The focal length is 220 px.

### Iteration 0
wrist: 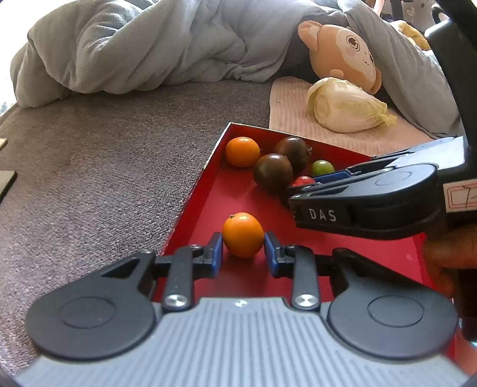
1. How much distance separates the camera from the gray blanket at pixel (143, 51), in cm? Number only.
28.0
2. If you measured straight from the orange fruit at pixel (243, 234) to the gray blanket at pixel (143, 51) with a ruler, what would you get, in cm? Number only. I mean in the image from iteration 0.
31.9
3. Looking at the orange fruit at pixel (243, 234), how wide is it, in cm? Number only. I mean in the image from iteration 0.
3.2

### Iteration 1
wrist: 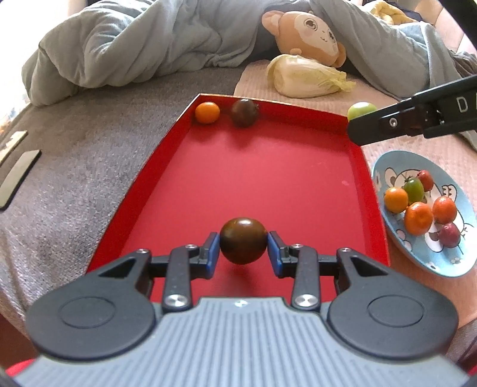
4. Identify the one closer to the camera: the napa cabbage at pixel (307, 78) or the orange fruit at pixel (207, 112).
orange fruit
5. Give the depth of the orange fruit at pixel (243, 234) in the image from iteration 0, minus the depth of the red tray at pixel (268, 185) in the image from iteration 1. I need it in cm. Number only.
-10.0
